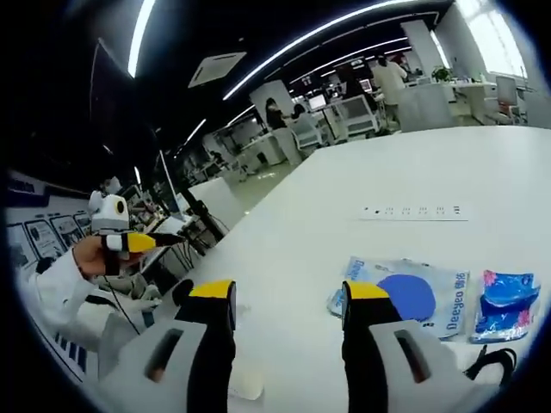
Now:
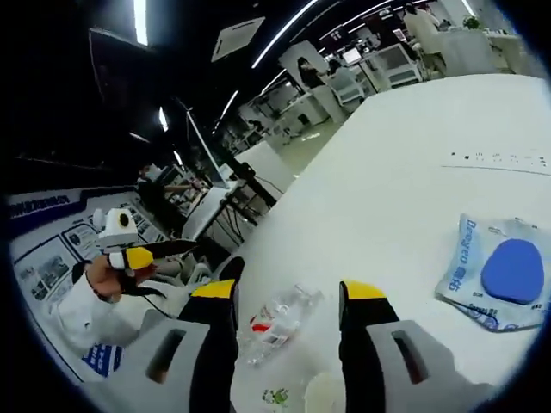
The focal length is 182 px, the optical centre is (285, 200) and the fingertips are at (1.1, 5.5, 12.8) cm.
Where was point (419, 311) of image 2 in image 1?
[314, 323]
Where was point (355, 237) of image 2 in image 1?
[278, 269]
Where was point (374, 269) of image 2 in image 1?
[287, 293]
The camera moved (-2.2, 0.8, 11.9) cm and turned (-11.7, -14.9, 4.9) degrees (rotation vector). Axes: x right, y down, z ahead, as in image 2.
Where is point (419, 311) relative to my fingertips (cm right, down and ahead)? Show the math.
In image 1: (314, 323)
Lens distortion: too large to triangulate
Depth by eye: about 13.5 cm
Right of the camera: about 15.3 cm
Down from the camera: about 12.6 cm
Offset = (right, down, depth) - fingertips = (15.3, 12.6, 13.5) - (1.1, 5.5, 12.8) = (14.2, 7.1, 0.7) cm
Is that point where the fingertips would close? no
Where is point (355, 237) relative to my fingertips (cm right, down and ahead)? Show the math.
In image 1: (278, 269)
Lens distortion: too large to triangulate
Depth by eye: about 28.8 cm
Right of the camera: about 11.8 cm
Down from the camera: about 6.3 cm
Offset = (right, down, depth) - fingertips = (11.8, 6.3, 28.8) - (1.1, 5.5, 12.8) = (10.7, 0.8, 16.0) cm
Is that point where the fingertips would close? no
